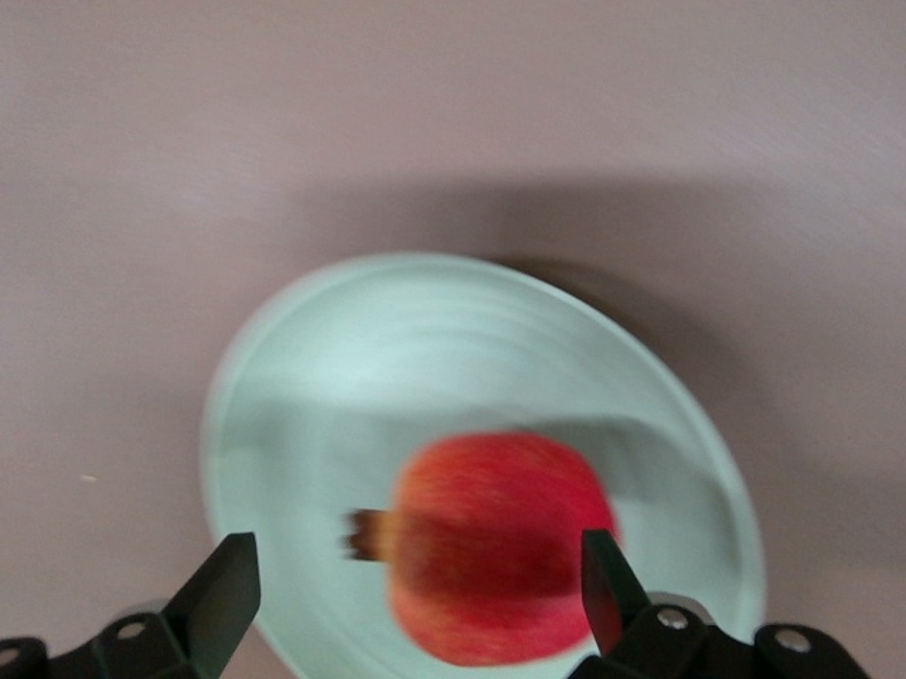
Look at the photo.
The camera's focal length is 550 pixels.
<question>Would you mind estimating how wide the fruit is? Reply in plain English.</question>
<answer>The fruit is roughly 3.1 inches across.</answer>
<question>Give the depth of the fruit relative to the camera. Reply in plain English.</question>
<answer>Seen from the camera, the fruit lies at a depth of 6.5 inches.</answer>
